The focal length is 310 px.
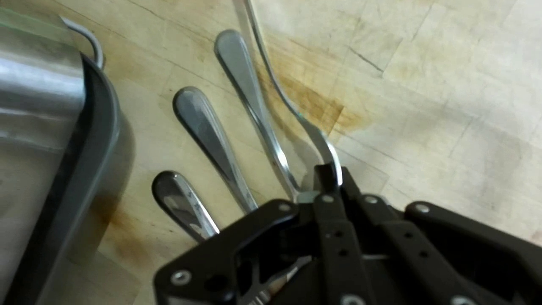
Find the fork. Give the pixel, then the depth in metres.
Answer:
(315, 133), 0.175 metres

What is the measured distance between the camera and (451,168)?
16.6 cm

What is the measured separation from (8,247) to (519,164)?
9.93 inches

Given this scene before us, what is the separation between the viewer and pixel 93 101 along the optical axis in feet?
0.526

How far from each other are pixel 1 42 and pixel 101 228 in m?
0.139

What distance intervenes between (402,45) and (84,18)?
8.30 inches

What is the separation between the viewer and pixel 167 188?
0.654 feet

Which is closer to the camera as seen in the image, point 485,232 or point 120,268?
point 485,232

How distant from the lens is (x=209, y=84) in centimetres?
19.7

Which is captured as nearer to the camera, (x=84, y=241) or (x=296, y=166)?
(x=296, y=166)

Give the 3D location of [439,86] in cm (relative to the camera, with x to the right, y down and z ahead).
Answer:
(8.9, -3.6, 16.6)

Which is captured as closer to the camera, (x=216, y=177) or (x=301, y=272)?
(x=301, y=272)

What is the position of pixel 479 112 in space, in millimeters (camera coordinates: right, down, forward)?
(108, -21, 162)

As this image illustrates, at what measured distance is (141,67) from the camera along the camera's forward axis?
0.682 feet

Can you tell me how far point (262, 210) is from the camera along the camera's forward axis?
11.8 centimetres

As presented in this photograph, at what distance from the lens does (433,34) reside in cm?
16.6

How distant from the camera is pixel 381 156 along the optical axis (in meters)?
0.174

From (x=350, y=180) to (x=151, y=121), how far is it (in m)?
0.135
